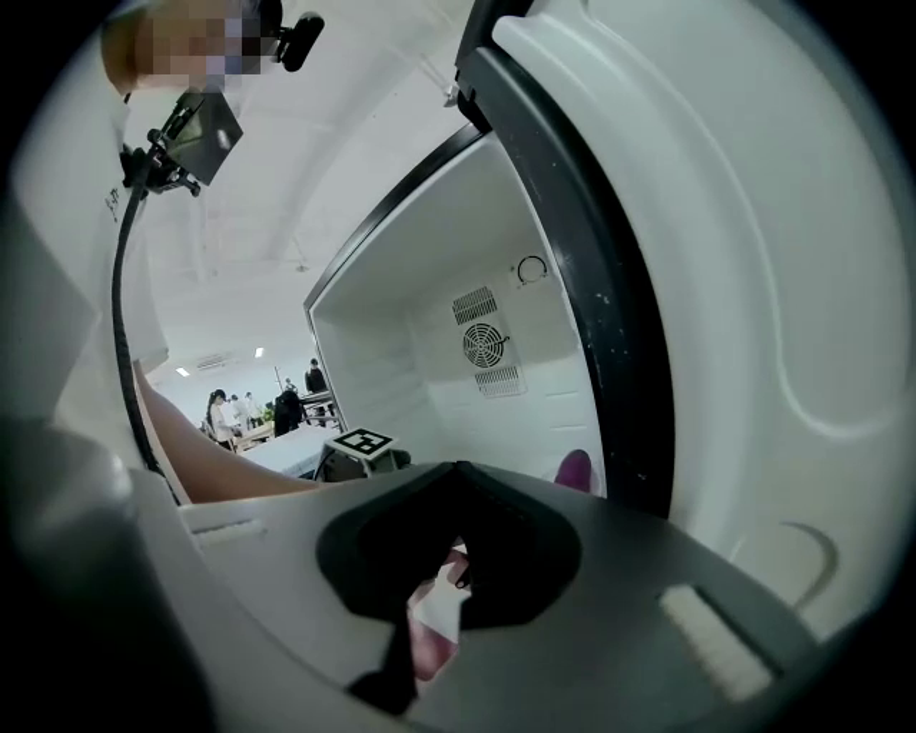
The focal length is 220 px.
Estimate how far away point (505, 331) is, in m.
0.373
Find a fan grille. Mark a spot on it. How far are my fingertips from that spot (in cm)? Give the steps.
Where the fingertips would meet: pixel (445, 464), depth ≈ 10.7 cm
Fan grille: pixel (484, 344), depth ≈ 40.3 cm
Ahead = object depth - fingertip depth = 40.3 - 10.7 = 29.6 cm
Right of the fingertips ≈ 5.5 cm
Down from the fingertips ≈ -8.8 cm
Distance = sqrt(ahead^2 + right^2 + down^2) = sqrt(29.6^2 + 5.5^2 + (-8.8)^2) = 31.4 cm
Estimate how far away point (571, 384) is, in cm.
33.1
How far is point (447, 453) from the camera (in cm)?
52.1
